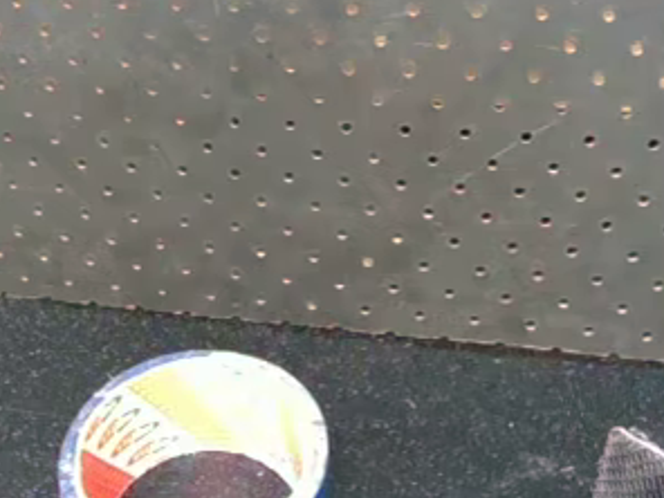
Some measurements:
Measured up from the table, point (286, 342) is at 0.0 cm.
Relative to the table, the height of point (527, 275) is 4.0 cm.
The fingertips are 15.9 cm off the table.
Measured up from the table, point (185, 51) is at 13.6 cm.
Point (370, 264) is 3.9 cm above the table.
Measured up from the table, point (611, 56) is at 14.1 cm.
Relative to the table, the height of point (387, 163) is 9.0 cm.
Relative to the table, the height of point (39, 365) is 0.0 cm.
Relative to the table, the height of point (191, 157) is 8.5 cm.
